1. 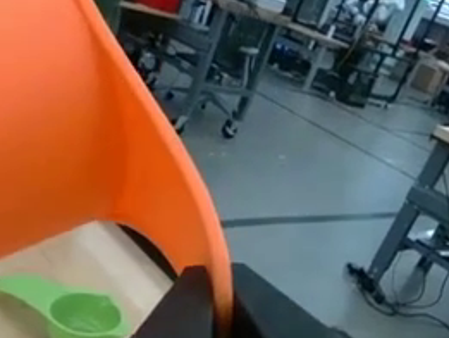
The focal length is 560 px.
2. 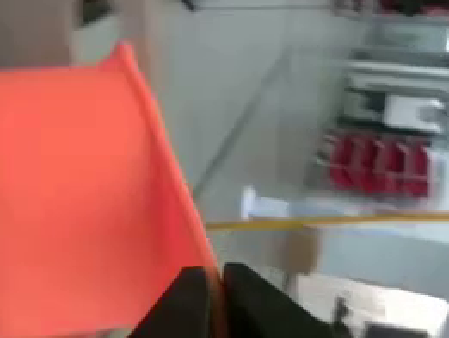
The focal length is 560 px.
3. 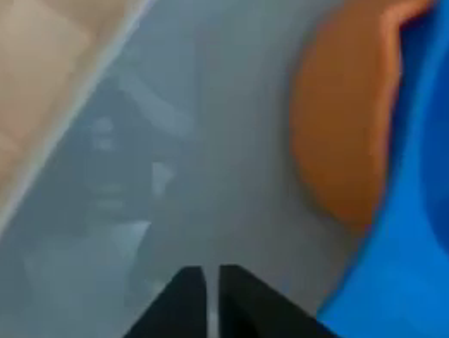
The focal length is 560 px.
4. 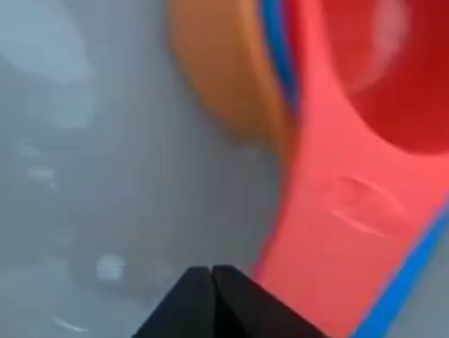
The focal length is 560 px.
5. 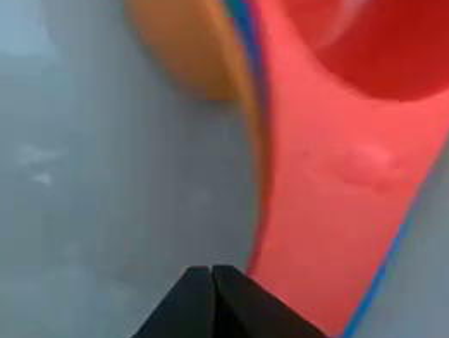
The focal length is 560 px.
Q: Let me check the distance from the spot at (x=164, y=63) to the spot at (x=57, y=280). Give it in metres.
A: 0.06
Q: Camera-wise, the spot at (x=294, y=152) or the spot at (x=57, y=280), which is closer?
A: spot at (x=294, y=152)
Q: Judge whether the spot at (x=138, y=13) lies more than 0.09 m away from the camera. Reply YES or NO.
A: YES.
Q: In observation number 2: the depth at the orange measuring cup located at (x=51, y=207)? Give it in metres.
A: 0.13
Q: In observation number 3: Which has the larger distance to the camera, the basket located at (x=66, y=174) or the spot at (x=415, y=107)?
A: basket located at (x=66, y=174)
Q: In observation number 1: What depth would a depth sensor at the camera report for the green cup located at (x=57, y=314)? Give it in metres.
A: 0.41
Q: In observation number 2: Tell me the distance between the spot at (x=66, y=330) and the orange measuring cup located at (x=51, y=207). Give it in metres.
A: 0.03
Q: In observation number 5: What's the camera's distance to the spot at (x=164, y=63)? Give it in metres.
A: 0.15
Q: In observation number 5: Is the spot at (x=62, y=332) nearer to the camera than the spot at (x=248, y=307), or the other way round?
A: spot at (x=248, y=307)
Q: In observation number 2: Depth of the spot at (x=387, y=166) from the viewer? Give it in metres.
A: 6.80
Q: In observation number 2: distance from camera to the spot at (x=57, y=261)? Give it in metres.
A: 0.13
